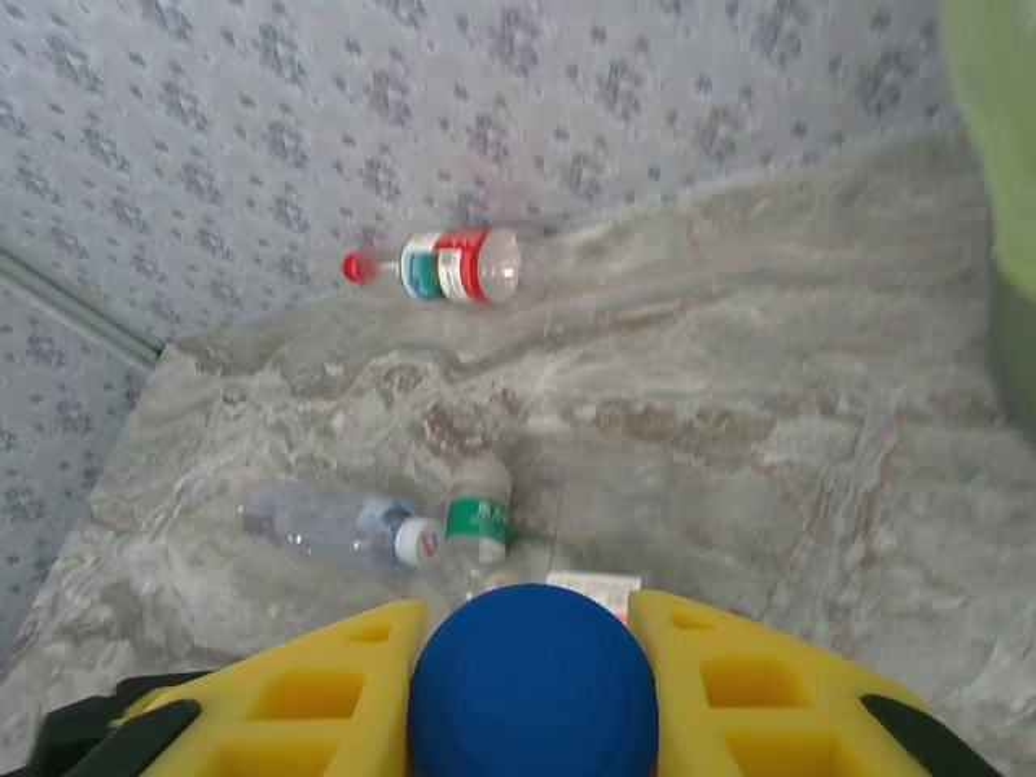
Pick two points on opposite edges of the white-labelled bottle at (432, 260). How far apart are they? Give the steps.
Actual size ≈ 5.9 cm
Endpoints: (432, 232), (432, 300)
Size in the image = 300 − 232 = 68 px
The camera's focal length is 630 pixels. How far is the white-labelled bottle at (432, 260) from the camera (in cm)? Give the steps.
Distance = focal length × actual size / size in the image = 630 × 5.9 / 68 = 54.7 cm
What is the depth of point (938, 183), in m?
0.422
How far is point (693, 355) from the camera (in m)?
0.442
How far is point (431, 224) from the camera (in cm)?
61.9
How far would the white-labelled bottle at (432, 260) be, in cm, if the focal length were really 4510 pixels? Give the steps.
Distance = focal length × actual size / size in the image = 4510 × 5.9 / 68 = 391.3 cm
